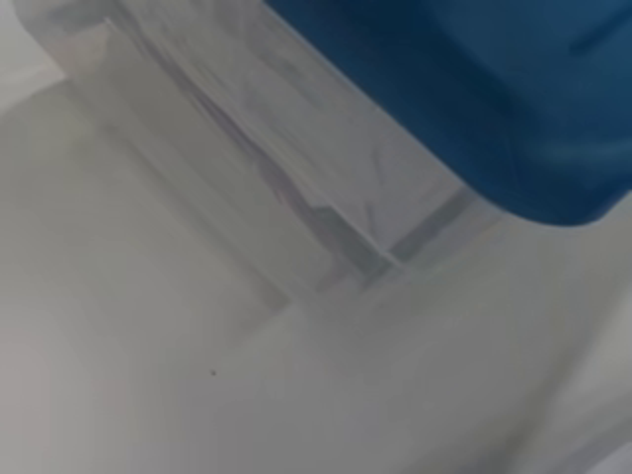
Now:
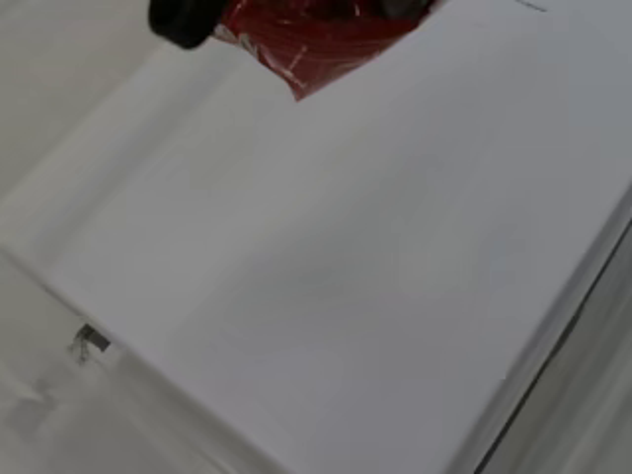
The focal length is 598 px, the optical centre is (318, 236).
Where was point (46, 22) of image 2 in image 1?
out of view
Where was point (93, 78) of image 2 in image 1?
out of view
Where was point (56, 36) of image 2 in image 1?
out of view
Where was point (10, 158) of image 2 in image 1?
out of view
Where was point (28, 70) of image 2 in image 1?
out of view
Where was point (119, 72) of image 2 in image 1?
out of view
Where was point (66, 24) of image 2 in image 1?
out of view
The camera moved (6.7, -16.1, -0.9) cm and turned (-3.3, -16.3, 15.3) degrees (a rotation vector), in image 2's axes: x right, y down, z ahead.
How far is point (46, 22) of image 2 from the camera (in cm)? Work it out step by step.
In image 1: out of view, so can't triangulate
Depth by eye ≈ 52.7 cm
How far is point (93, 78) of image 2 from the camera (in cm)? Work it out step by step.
In image 1: out of view, so can't triangulate
Depth by eye ≈ 49.5 cm
